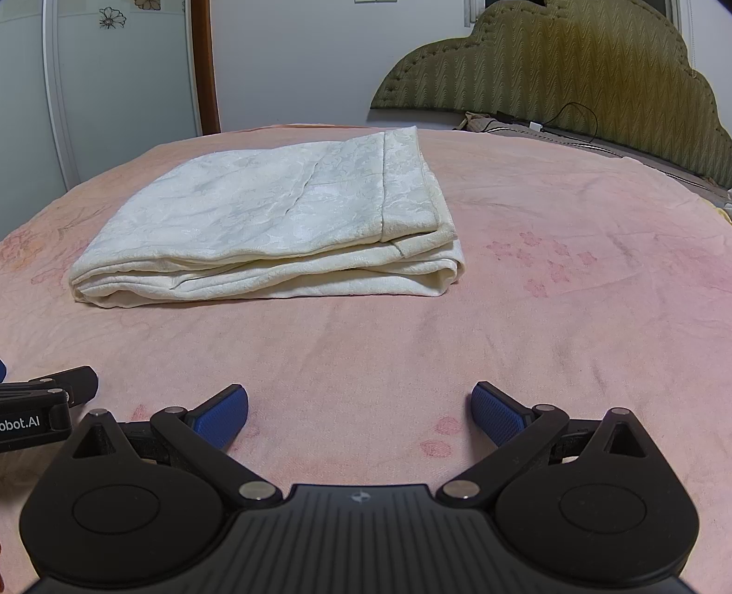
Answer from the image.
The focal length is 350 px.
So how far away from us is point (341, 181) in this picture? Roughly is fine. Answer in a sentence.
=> Point (341, 181) sits about 276 mm away.
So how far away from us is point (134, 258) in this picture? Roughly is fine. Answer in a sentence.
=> Point (134, 258) sits about 181 mm away.
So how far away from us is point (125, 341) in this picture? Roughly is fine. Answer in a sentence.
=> Point (125, 341) sits about 171 mm away.
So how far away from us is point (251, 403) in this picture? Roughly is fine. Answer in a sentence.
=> Point (251, 403) sits about 144 mm away.
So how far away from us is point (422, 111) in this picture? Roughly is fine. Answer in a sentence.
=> Point (422, 111) sits about 1289 mm away.
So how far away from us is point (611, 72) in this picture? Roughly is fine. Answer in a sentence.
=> Point (611, 72) sits about 955 mm away.
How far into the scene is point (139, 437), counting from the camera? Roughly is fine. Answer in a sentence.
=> I'd estimate 71 mm.
